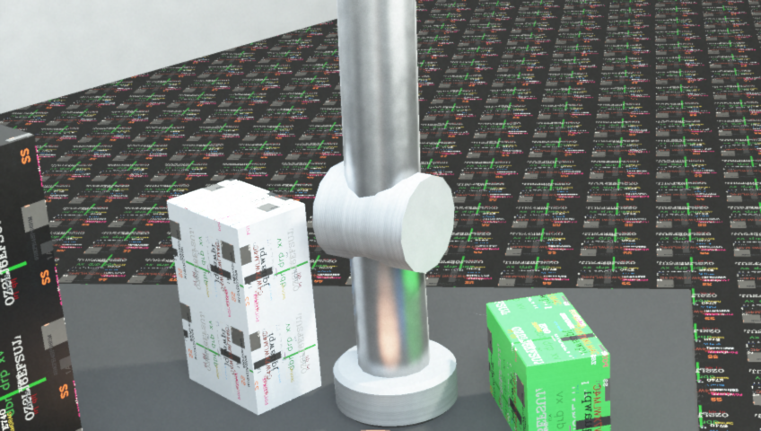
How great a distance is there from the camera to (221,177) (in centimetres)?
364.0

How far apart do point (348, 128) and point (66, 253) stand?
225.8cm

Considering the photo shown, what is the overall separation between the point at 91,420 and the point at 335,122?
9.374 feet

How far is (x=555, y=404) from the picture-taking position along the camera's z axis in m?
1.060

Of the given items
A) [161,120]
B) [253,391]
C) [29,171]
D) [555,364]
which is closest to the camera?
[29,171]

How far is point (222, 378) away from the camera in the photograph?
3.911ft

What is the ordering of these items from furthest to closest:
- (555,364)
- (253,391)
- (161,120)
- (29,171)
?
(161,120)
(253,391)
(555,364)
(29,171)

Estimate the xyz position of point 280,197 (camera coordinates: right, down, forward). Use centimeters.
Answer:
(-8.0, -1.4, 116.3)

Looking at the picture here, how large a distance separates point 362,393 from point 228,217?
6.73 inches

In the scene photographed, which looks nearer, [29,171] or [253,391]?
[29,171]

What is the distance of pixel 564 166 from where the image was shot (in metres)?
3.541

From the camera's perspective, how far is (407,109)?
1.071m

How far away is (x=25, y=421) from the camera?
995 mm

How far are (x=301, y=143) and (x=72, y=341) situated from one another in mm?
2551

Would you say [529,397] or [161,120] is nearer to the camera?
[529,397]

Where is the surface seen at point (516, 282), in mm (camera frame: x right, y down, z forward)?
(272, 134, 2920)

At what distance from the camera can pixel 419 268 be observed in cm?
109.5

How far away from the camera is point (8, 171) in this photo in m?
0.944

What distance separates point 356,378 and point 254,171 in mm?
2557

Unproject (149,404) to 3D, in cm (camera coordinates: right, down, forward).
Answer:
(-19.0, 15.5, 119.7)

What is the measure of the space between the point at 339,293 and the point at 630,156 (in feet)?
7.548

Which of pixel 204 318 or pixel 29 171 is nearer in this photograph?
pixel 29 171

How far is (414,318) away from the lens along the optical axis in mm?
1125
